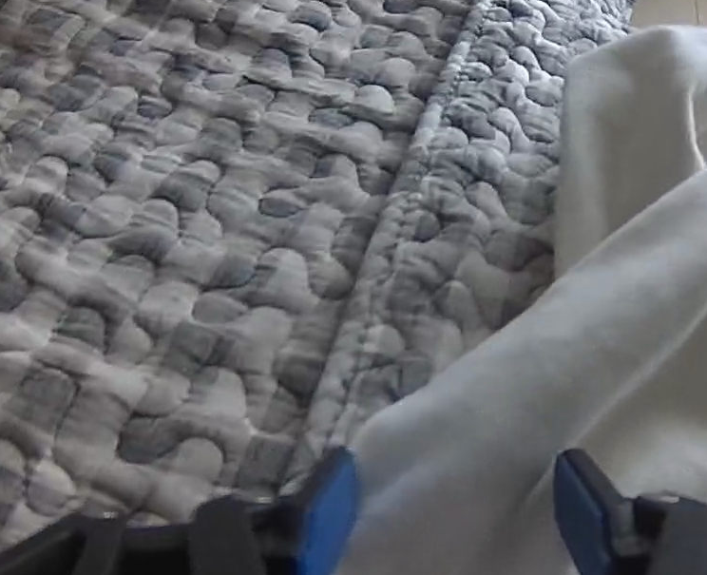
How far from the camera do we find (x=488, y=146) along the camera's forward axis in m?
0.27

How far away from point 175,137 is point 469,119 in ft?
0.37

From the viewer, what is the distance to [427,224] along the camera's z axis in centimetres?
23.4

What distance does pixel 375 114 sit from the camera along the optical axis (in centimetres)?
28.1

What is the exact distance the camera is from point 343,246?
9.32 inches

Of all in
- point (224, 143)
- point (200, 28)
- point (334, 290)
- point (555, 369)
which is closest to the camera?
point (555, 369)

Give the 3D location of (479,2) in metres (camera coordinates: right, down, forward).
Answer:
(0.058, -0.140, 0.326)

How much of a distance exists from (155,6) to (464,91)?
0.15m

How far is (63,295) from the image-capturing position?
20.9 centimetres

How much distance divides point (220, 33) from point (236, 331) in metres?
0.15

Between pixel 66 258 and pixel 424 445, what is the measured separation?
135 millimetres

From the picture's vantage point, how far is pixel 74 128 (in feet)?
0.83

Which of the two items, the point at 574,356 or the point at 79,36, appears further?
the point at 79,36

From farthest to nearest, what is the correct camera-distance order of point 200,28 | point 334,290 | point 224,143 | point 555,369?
1. point 200,28
2. point 224,143
3. point 334,290
4. point 555,369

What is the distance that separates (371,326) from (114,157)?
11.6 cm

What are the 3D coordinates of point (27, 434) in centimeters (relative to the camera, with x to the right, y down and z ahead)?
(-9.1, 3.9, 17.9)

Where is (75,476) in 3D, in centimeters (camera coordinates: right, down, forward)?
(-7.5, 4.9, 17.5)

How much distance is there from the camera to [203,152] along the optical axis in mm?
256

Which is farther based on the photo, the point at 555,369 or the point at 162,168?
the point at 162,168

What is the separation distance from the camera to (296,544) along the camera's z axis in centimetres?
9.9

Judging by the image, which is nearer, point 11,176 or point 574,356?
point 574,356

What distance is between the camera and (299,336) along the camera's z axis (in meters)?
0.21

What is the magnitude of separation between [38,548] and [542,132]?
24.6 cm
